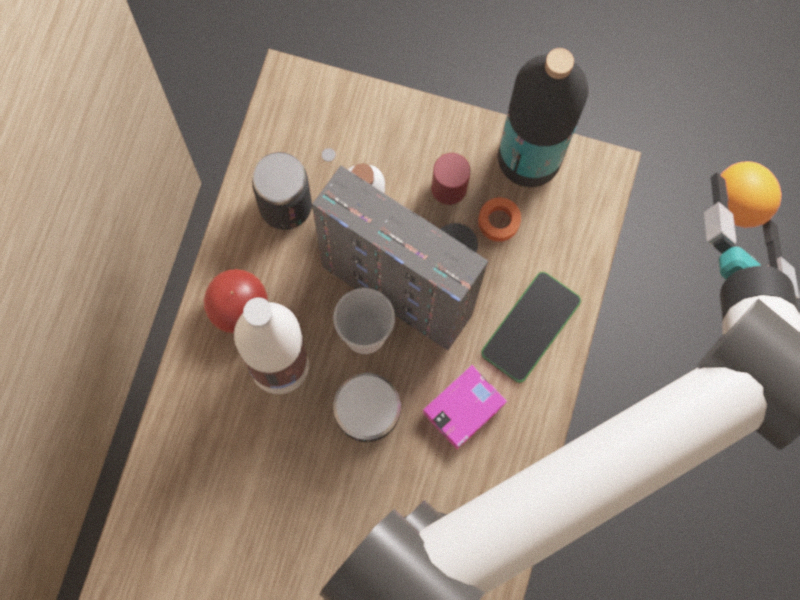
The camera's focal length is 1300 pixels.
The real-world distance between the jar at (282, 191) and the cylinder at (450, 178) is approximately 0.2 m.
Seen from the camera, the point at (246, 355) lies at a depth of 1.5 m.
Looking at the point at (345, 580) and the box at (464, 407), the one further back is the box at (464, 407).
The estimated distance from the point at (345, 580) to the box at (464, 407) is 0.6 m.
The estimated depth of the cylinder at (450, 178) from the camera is 1.7 m.
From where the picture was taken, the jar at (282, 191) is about 1.6 m away.
